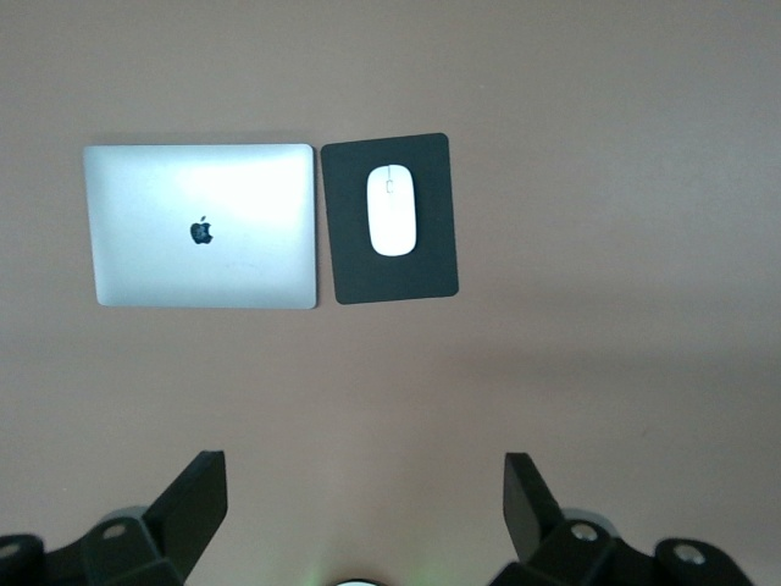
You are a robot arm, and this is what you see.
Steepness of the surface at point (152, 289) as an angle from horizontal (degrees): 2°
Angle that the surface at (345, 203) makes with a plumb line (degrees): 90°
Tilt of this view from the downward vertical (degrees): 9°
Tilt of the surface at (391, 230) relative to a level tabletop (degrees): 3°
